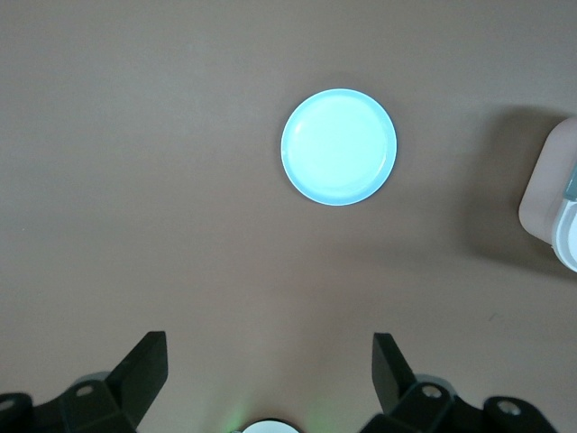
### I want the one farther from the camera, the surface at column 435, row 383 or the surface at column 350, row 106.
surface at column 350, row 106

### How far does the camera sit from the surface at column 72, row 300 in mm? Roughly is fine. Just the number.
682

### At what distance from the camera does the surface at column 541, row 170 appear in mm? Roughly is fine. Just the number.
528

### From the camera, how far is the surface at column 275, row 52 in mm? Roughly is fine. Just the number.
559

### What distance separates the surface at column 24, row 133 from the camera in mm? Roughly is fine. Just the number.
617

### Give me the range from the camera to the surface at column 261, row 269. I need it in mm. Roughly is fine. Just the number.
639

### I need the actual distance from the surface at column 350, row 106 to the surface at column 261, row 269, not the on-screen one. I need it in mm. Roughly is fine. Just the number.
320

